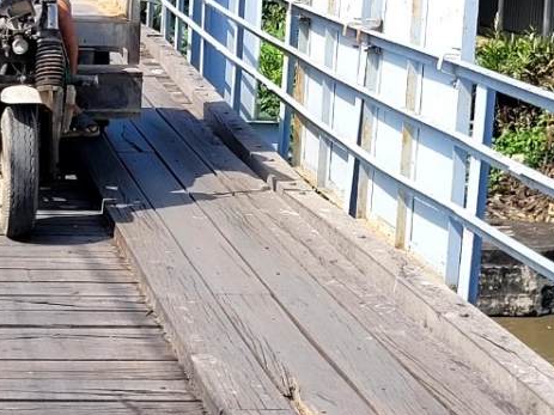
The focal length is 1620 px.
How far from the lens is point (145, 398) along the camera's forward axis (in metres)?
5.63

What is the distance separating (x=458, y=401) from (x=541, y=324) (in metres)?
11.9

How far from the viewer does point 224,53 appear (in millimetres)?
10983

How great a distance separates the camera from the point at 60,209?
862cm

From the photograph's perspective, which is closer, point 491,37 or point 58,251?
point 58,251

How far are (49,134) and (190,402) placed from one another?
2.81 metres

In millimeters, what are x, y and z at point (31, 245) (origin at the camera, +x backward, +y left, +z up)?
(-7759, 1182, -186)

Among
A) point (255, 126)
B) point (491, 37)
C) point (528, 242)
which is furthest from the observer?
point (491, 37)

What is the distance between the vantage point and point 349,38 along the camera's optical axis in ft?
27.2

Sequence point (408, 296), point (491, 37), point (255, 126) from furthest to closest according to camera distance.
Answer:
1. point (491, 37)
2. point (255, 126)
3. point (408, 296)

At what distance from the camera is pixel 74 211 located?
860cm

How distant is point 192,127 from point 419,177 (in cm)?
403

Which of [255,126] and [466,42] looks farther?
[255,126]

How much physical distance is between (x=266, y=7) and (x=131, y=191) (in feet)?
70.5

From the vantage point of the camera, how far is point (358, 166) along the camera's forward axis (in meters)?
8.04

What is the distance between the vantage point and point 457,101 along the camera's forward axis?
263 inches

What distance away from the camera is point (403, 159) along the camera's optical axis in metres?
7.27

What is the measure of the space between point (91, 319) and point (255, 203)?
2.16 metres

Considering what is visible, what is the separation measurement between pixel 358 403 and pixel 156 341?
1181 millimetres

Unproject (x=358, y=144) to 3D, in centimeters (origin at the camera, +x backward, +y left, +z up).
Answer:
(-803, -40, 31)

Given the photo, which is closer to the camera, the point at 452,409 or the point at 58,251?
the point at 452,409

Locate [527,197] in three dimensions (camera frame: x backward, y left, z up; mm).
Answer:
(-19875, -3016, 122)

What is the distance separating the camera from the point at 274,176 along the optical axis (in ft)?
29.6
